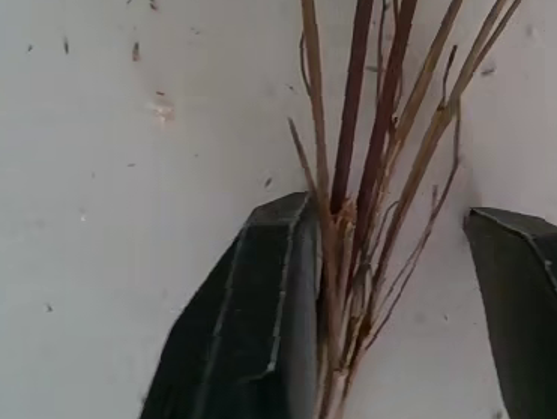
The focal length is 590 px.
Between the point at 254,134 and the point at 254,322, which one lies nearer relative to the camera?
the point at 254,322

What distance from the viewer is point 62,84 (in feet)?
0.384

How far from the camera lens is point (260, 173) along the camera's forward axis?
0.112m

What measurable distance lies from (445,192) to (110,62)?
0.223 ft

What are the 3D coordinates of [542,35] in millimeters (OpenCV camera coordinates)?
(48, -32, 101)

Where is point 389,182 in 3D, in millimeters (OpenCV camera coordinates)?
(20, -5, 105)

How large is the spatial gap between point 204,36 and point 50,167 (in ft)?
0.128

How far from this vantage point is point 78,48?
0.380 ft

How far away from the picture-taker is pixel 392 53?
99 millimetres

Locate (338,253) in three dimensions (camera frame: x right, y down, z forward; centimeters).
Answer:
(1.0, 0.7, 9.7)

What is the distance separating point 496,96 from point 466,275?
0.033 m

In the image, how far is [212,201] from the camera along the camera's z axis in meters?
0.114

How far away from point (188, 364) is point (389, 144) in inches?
2.13

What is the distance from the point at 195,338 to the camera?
0.068m

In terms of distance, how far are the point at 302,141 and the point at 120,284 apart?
0.044 metres

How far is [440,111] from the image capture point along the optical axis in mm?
104

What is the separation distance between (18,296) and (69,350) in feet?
0.047

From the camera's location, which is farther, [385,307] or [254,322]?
[385,307]

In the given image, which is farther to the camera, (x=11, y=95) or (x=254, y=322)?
(x=11, y=95)

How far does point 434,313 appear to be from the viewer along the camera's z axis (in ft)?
0.347

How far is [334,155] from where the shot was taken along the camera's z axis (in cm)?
10.8
